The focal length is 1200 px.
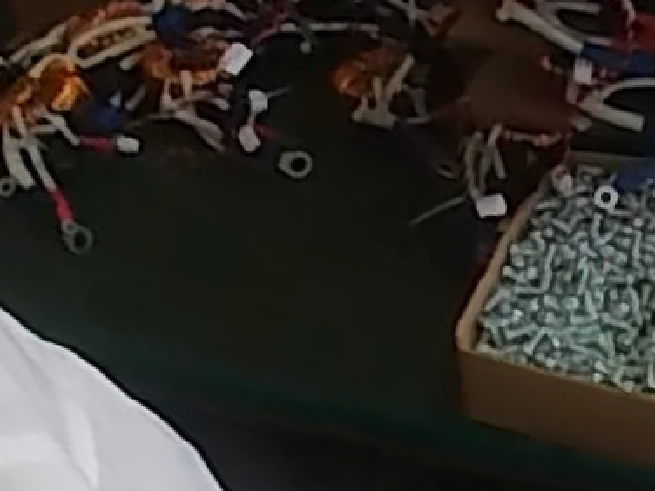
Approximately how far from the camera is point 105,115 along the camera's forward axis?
30.67 inches

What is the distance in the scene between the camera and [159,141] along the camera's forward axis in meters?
0.798

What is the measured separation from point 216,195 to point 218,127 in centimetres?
4.8

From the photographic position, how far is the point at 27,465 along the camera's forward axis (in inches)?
11.76

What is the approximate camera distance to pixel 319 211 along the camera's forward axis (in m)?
0.750

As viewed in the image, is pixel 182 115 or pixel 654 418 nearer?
pixel 654 418

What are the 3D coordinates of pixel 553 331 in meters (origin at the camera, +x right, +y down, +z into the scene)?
(0.107, 0.041, 0.568)

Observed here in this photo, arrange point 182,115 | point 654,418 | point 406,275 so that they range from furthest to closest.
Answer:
point 182,115 > point 406,275 > point 654,418

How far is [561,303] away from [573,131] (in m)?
0.123

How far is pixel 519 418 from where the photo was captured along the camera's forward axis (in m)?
0.560

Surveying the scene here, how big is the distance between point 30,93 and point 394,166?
247 millimetres

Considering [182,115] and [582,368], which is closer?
[582,368]

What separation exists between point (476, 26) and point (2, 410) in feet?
1.406

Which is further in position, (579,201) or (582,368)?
(579,201)

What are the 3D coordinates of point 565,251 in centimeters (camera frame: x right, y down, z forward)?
(12.1, 0.3, 60.4)

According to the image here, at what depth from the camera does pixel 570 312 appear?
22.62 inches

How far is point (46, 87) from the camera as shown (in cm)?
80.6

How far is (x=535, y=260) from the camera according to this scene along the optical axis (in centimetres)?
60.4

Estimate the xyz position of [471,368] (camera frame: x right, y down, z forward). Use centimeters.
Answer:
(6.6, 5.7, 55.5)

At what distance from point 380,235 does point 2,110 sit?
0.263 meters

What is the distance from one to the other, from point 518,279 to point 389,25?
12.31 inches

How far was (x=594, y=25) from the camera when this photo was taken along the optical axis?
61.0 centimetres

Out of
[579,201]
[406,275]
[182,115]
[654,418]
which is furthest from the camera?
[182,115]
